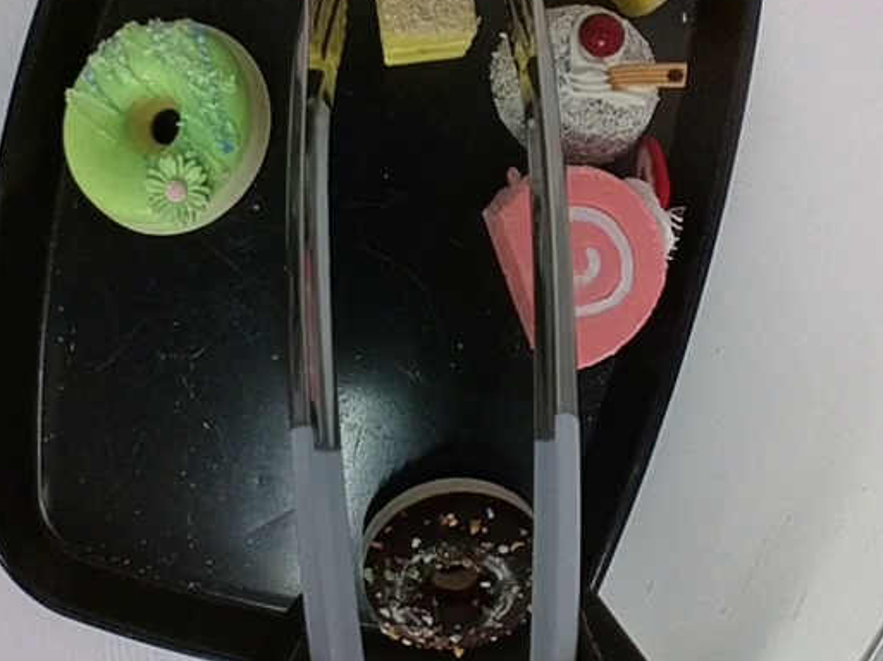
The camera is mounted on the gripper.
Operator: After giving the photo a quarter turn to the left, is the gripper below or above the cherry seen at column 601, row 33?
Robot: below
Operator: With y pointing up, when moving the mouse from the cherry seen at column 601, row 33 to the chocolate doughnut seen at column 451, row 574, is the vertical offset negative or positive?
Robot: negative
Operator: From the camera's view, to catch the green doughnut seen at column 166, row 121 before it topples sideways into the chocolate doughnut seen at column 451, row 574, put the support on its right or left side?
Robot: right
Operator: To push the cherry seen at column 601, row 33 away from the chocolate doughnut seen at column 451, row 574, should I put my hand on the right or left side of the cherry seen at column 601, row 33, as seen from the camera?
Robot: left
